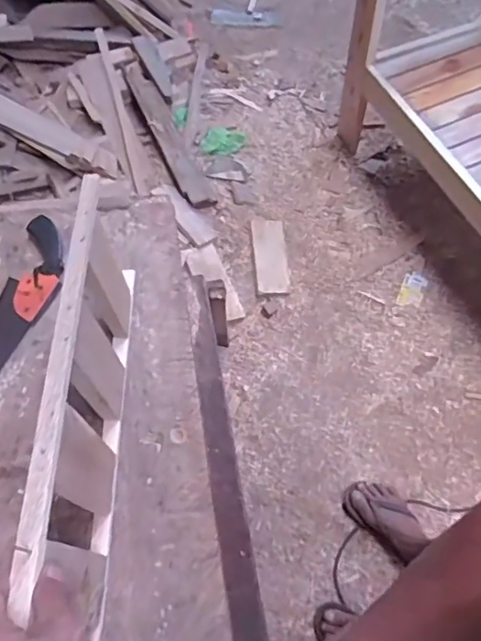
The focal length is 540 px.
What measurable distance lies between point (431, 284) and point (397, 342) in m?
0.252

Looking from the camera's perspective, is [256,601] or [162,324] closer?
[162,324]

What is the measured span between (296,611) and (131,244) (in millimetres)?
976

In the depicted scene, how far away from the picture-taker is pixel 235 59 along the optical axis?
216.7cm

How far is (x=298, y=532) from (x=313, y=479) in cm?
14.0

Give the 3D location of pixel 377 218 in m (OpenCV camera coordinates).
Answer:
(0.483, -0.360, 1.872)

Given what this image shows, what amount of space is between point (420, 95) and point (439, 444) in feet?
3.381

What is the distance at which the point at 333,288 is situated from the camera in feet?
5.698

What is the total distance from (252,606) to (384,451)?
2.164 ft

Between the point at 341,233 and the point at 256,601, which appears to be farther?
the point at 341,233

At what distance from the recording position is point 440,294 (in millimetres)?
1759

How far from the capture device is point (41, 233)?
86.3cm

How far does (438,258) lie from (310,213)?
1.518 feet

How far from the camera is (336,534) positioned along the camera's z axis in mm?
1401

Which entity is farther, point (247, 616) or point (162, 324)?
point (247, 616)

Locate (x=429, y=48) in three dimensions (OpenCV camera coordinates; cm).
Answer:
(60.9, -87.5, 169.2)

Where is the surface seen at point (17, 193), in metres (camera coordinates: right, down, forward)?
(-0.680, -0.392, 1.666)

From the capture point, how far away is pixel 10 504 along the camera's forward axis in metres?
0.701

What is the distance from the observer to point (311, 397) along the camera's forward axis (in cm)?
157.1

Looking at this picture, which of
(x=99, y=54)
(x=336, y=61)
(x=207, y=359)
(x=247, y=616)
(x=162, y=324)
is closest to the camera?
(x=162, y=324)

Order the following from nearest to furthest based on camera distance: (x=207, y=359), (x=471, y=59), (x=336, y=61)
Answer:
(x=207, y=359), (x=471, y=59), (x=336, y=61)

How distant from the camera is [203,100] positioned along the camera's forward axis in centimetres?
196.2

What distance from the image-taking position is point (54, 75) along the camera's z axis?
195.9 cm
